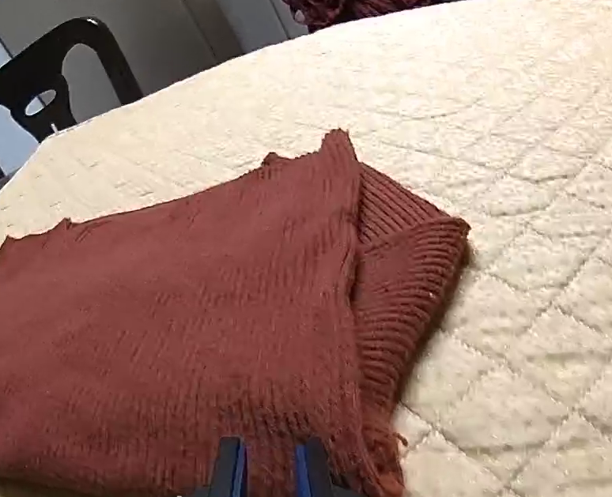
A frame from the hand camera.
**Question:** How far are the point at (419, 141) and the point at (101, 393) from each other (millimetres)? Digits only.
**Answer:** 199

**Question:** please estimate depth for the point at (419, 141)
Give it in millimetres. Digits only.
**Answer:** 255

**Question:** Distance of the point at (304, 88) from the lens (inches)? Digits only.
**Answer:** 15.0

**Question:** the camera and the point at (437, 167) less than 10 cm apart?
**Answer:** No.

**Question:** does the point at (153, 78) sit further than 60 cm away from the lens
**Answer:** Yes.

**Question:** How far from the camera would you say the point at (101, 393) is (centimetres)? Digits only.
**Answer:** 16.3

